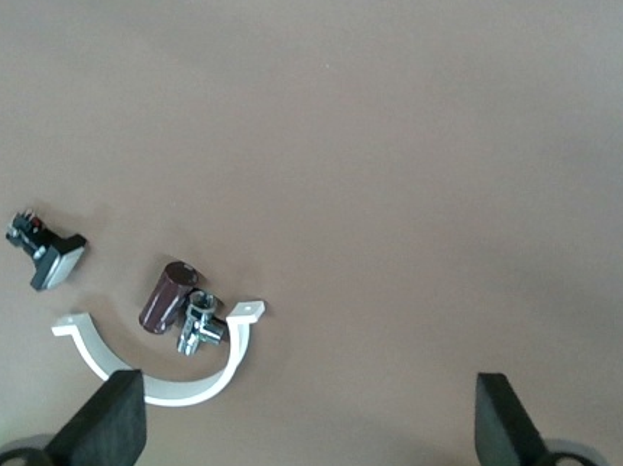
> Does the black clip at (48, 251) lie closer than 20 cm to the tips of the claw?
No
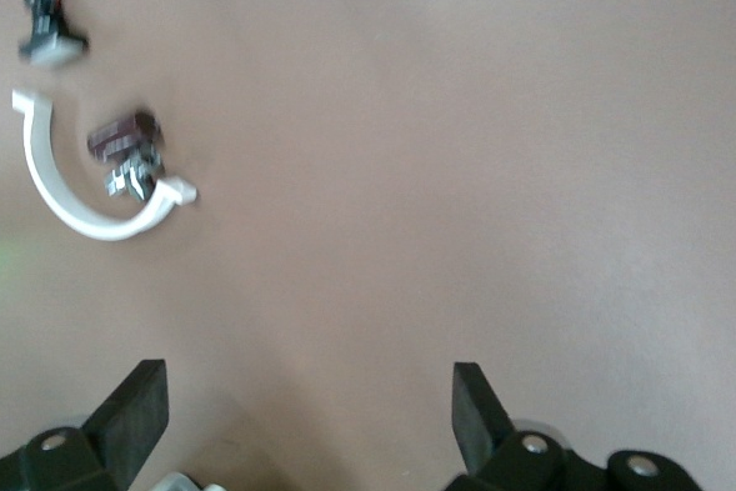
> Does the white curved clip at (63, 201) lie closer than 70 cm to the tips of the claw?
Yes
